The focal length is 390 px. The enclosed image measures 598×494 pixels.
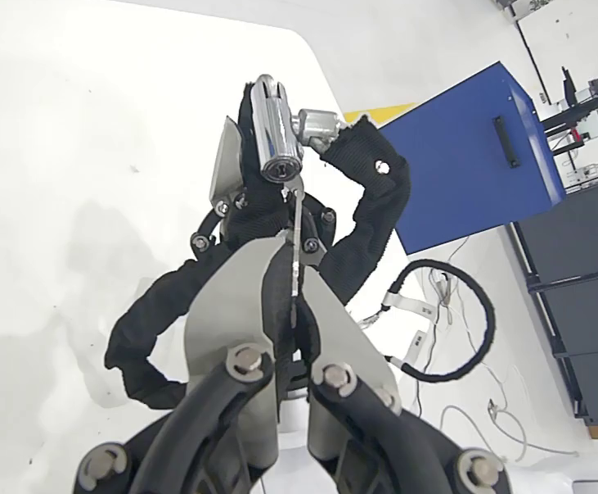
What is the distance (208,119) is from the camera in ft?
1.534

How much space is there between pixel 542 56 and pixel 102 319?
705.6cm

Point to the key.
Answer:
(299,234)

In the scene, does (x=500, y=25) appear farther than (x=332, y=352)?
Yes

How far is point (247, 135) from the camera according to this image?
20.1cm

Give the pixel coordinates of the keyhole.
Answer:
(282, 167)

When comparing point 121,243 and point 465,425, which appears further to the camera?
point 465,425

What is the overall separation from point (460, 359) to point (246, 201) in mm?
2486

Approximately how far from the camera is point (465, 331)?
2537mm

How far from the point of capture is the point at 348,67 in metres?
2.338

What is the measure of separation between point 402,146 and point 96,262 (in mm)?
1065

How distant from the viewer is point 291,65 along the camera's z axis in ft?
2.155

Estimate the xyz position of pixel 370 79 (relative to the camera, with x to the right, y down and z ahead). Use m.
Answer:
(0.445, -1.042, 2.505)

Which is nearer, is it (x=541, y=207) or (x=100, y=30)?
(x=100, y=30)

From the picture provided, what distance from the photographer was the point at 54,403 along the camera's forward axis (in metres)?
0.258

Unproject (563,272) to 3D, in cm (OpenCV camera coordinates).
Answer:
(257.2, 24.3, 376.8)

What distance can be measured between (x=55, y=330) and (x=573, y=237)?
14.302 feet

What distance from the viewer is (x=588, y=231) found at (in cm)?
356.3

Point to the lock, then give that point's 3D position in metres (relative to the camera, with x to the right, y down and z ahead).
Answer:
[272,120], at (-0.012, -0.056, 0.176)

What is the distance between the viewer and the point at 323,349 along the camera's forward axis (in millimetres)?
97
